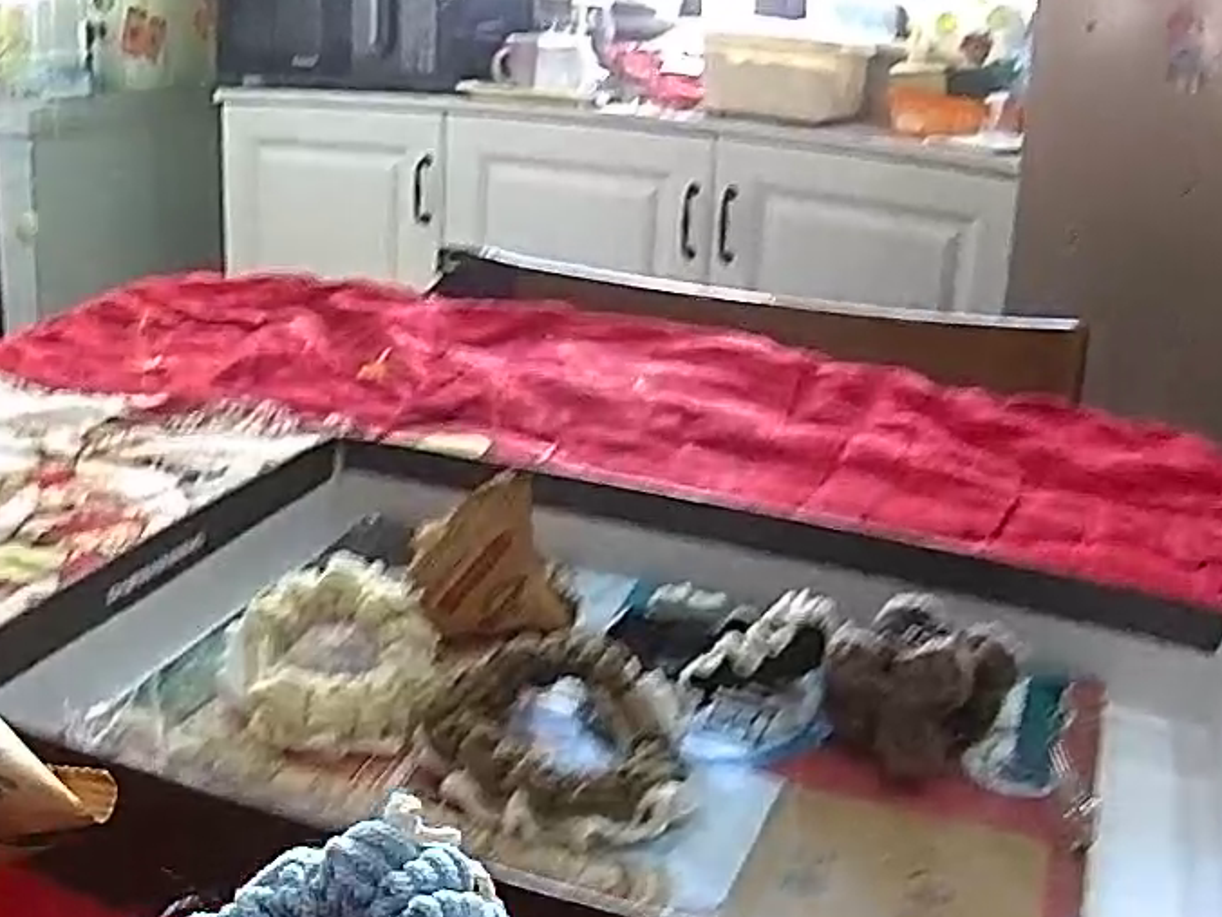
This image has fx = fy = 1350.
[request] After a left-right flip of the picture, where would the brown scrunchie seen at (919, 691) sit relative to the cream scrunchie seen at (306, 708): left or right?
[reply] left
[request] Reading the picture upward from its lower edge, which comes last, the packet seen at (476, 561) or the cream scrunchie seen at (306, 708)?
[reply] the packet
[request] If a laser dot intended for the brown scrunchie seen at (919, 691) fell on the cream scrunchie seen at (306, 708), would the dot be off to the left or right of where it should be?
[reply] left
